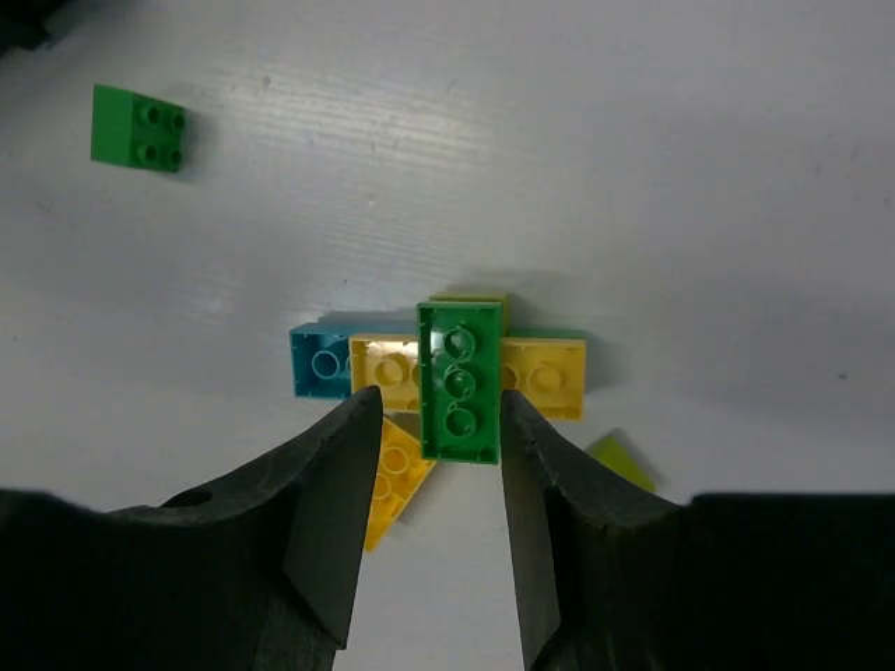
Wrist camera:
What is the length of the long dark green brick @ 459,380 at its widest or tallest, whichever is longer?
Answer: 66 mm or so.
Would you mind estimating how wide the long dark green brick @ 459,380 is?
Answer: It's about 31 mm across.
How long would a straight line from the yellow brick @ 546,375 to the lime green brick @ 623,459 be?
Answer: 61 mm or so.
distance from camera to the yellow brick @ 546,375?
Answer: 220 mm.
Give the 3D distance separating the long dark green brick @ 459,380 and the cyan brick @ 319,361.
Answer: Around 69 mm, point to point.
